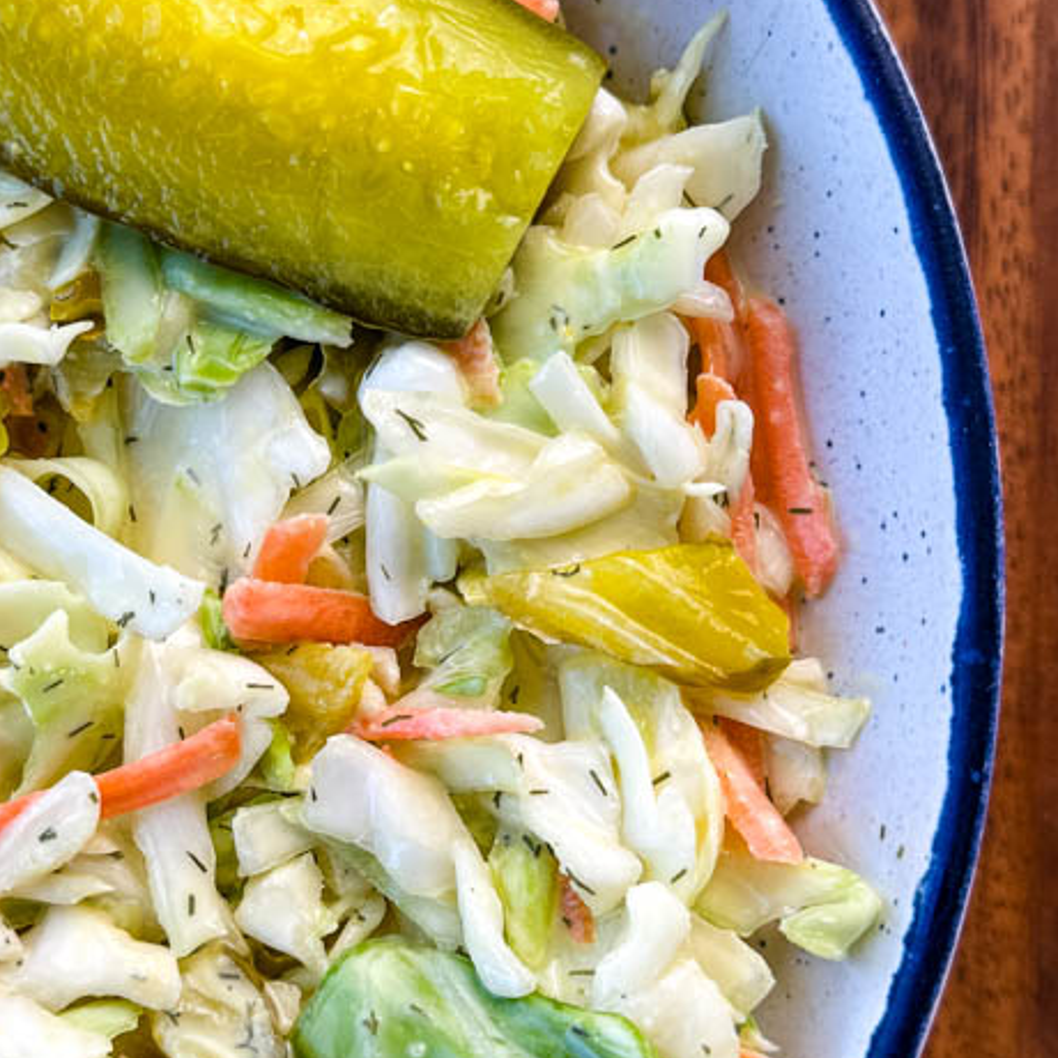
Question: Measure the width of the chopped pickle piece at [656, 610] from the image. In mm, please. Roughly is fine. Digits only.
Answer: 10

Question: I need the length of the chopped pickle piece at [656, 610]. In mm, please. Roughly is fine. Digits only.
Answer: 26

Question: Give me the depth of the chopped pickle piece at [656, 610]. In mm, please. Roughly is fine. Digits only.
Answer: 259

